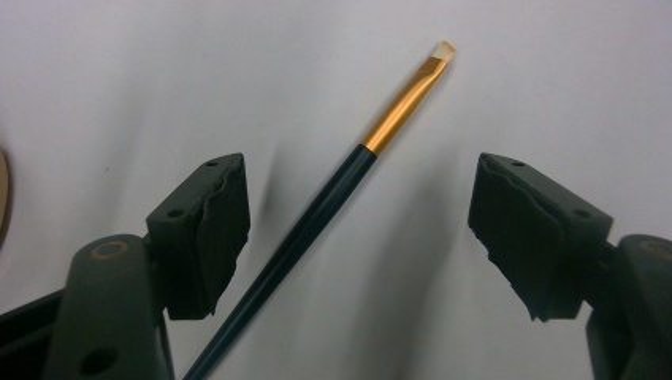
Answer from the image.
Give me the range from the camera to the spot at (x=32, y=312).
Close to 6.1 centimeters.
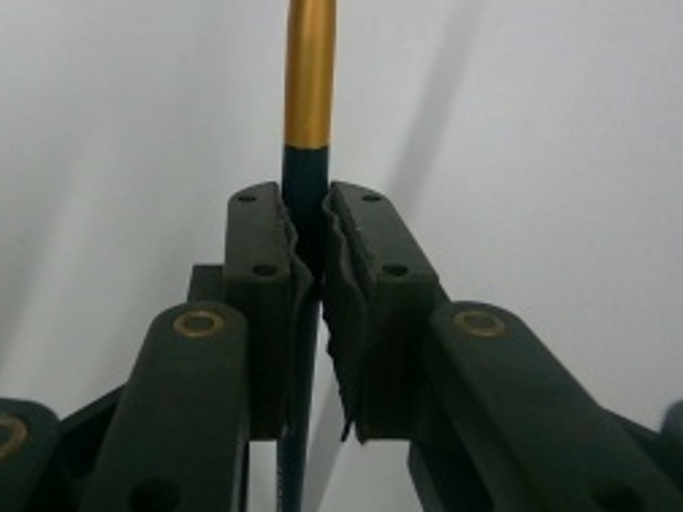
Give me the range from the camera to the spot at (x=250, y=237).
Close to 9.1 centimeters.
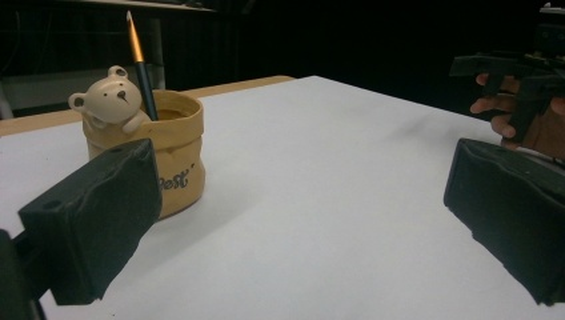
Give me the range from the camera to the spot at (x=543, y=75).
Close to 31.8 centimeters.
